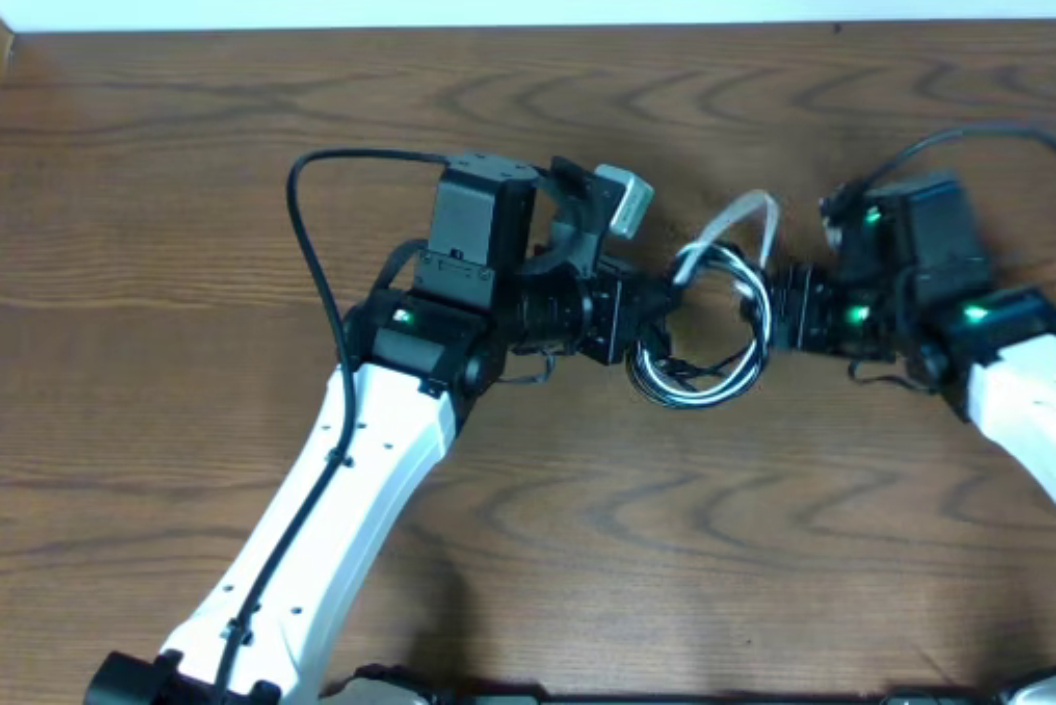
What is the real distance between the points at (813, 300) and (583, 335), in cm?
18.7
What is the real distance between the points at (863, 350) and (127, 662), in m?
0.522
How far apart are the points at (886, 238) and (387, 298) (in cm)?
33.4
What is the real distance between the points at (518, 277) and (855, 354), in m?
0.285
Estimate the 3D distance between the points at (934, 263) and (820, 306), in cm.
12.0
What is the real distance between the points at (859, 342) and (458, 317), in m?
0.323
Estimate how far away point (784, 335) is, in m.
0.745
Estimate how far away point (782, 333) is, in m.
0.744
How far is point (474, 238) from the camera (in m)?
0.553
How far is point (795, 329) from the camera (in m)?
0.728
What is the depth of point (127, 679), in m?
0.406
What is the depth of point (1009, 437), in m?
0.553
